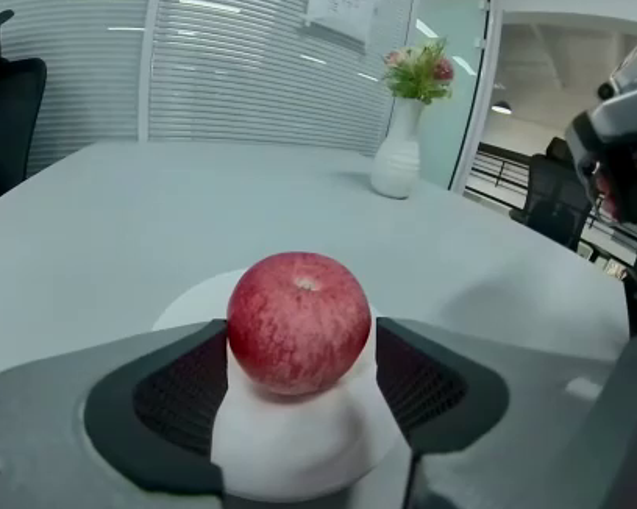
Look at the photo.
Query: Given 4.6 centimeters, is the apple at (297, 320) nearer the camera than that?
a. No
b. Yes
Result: a. No
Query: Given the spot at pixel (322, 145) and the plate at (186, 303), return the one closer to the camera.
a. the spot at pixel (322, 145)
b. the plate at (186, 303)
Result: b. the plate at (186, 303)
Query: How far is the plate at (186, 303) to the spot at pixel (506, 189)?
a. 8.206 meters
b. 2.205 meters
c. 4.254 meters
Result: c. 4.254 meters
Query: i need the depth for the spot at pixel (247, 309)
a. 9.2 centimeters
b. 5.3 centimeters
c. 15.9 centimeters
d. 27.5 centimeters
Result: a. 9.2 centimeters
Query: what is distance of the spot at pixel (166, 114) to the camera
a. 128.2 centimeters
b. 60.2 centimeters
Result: b. 60.2 centimeters
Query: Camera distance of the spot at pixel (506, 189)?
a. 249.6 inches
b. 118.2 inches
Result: b. 118.2 inches
